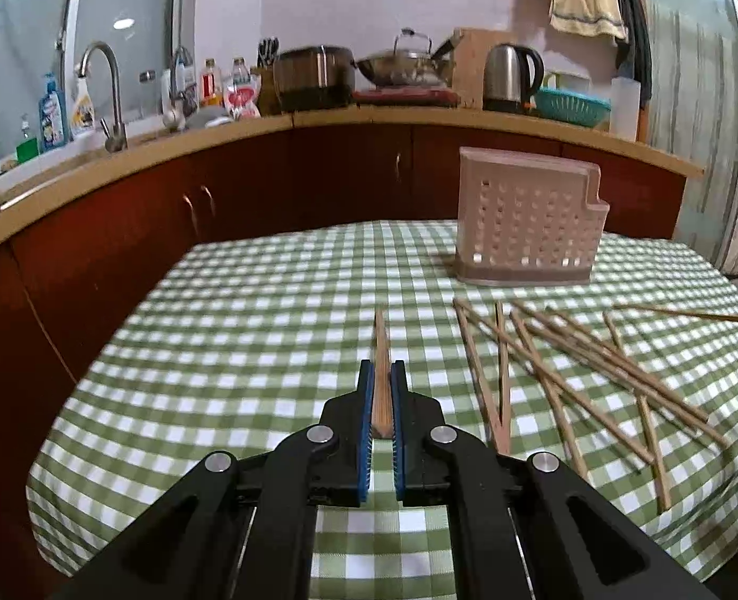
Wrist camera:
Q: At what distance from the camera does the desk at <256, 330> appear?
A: 31 centimetres.
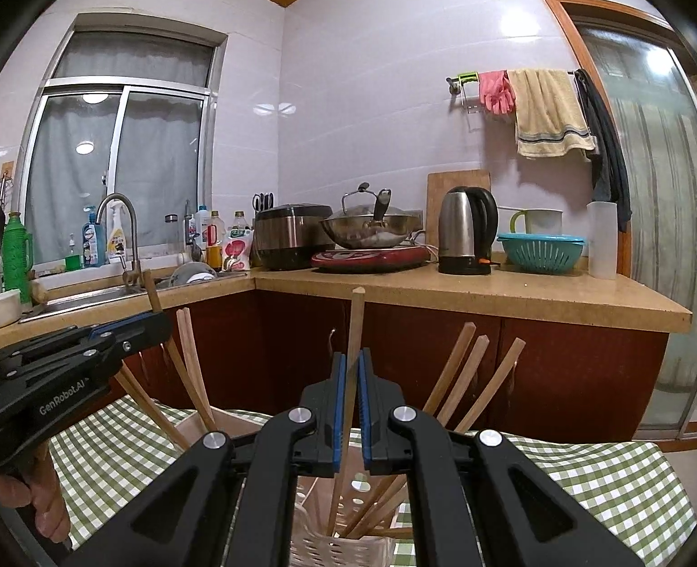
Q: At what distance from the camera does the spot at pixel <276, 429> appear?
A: 7 centimetres.
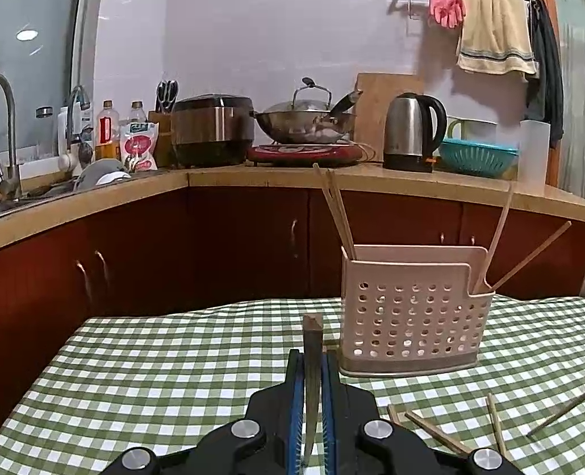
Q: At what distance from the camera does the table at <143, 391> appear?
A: 36 centimetres.
